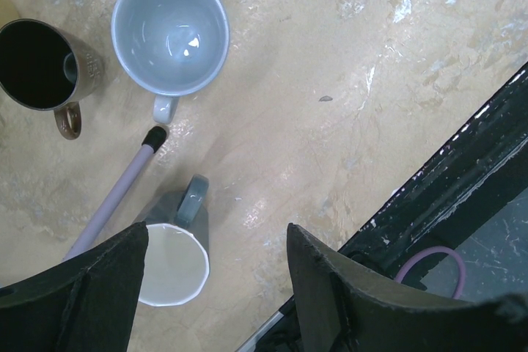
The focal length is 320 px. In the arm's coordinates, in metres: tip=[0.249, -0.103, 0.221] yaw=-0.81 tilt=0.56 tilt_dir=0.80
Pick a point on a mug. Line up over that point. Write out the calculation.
Mug: at (48, 67)
Spot straight below the gripper: (229, 147)
Offset right in the image ≈ -0.169 m
Offset up in the image ≈ 0.082 m
Image right, in the arm's axes = (cos(yaw), sin(yaw)) = (cos(-0.81), sin(-0.81)) = (0.689, -0.724)
Image up, in the arm's axes = (-sin(yaw), cos(yaw)) = (0.724, 0.689)
Move = offset right × image right + offset up × image up = -0.169 × (0.689, -0.724) + 0.082 × (0.724, 0.689) = (-0.057, 0.179) m
New position = tip + move = (0.249, -0.103) + (-0.057, 0.179) = (0.192, 0.076) m
Length of the move = √((-0.057)² + 0.179²) = 0.188 m
Already lined up (within 0.02 m)? 0.188 ≥ 0.02, so no
